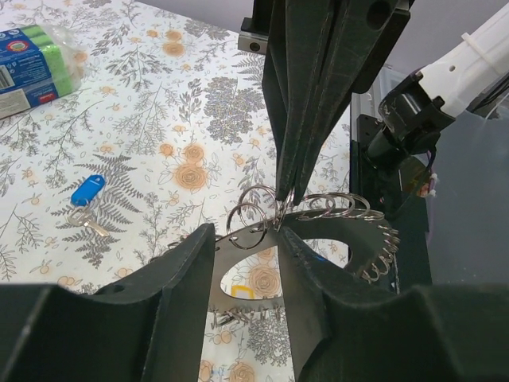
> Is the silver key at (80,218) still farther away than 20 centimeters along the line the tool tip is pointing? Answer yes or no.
no
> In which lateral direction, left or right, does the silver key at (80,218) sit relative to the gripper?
The answer is left.
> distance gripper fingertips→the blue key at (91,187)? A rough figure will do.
My estimate: 31 centimeters.
